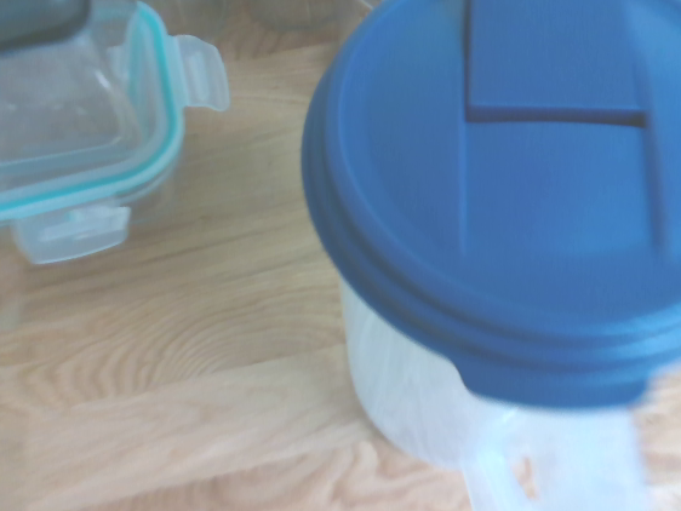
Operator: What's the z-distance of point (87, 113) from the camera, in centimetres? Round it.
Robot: 39
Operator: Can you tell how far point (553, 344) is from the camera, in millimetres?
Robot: 173
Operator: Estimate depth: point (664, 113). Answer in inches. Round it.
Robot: 8
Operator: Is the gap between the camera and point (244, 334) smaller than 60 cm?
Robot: Yes
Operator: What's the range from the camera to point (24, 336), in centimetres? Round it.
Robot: 40
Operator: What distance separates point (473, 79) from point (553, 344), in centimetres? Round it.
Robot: 7
